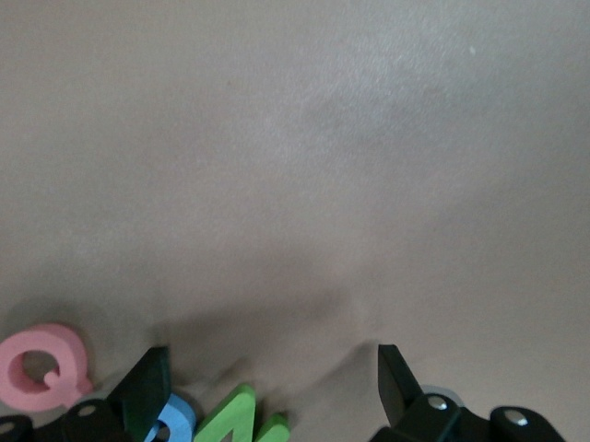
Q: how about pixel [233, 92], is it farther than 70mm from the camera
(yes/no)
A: yes
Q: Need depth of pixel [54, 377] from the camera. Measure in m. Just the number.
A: 0.140
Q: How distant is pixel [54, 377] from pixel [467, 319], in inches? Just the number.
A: 6.9
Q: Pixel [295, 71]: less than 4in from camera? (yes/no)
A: no
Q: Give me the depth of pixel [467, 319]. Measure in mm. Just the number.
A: 161
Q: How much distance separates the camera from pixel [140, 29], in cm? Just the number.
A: 14.2
